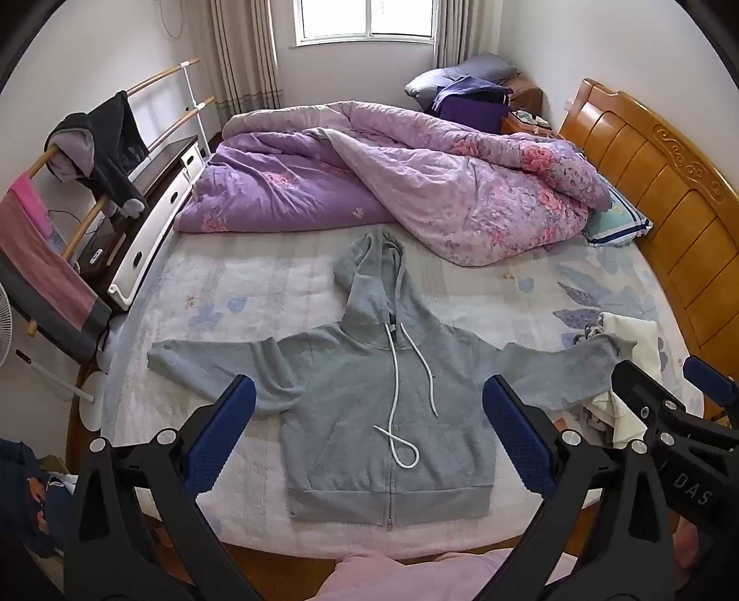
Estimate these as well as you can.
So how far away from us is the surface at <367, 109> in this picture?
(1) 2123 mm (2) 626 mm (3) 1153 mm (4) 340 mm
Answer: (3)
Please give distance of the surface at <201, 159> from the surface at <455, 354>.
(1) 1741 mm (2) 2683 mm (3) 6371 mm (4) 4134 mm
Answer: (2)
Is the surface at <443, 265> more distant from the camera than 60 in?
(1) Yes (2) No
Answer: (2)
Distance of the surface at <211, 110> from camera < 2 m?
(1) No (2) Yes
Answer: (1)
